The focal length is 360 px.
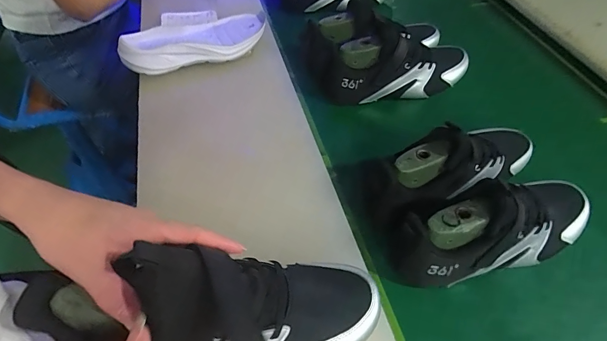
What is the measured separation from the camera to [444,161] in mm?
421

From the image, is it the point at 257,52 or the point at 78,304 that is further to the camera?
the point at 257,52

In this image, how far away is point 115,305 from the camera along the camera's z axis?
0.794ft

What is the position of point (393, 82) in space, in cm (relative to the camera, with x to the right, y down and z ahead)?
(15.0, -14.6, 58.9)

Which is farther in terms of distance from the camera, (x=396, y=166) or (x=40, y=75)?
(x=40, y=75)

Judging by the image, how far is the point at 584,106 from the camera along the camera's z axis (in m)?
0.62

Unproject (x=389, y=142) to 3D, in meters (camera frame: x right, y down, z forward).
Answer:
(0.129, -0.042, 0.534)

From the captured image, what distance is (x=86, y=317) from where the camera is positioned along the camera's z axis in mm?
254

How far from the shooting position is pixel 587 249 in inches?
17.55

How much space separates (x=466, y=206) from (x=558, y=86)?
1.356 feet

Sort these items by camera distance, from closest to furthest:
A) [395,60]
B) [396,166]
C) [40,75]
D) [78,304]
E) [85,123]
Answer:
[78,304], [396,166], [395,60], [40,75], [85,123]

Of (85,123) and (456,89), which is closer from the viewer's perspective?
(456,89)

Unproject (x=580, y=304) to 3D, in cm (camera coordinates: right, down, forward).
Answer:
(31.9, 15.4, 40.8)

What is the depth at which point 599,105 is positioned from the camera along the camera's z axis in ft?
2.01

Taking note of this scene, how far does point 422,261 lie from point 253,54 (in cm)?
44.3

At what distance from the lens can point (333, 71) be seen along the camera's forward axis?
623 millimetres

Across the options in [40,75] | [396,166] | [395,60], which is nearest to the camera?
[396,166]

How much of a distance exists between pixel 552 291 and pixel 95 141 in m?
1.04

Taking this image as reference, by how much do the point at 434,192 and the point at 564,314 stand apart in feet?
0.64

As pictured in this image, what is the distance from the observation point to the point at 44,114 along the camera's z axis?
35.98 inches

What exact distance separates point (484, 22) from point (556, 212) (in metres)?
0.53

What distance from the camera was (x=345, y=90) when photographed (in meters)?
0.64

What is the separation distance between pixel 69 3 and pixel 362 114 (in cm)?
57.8
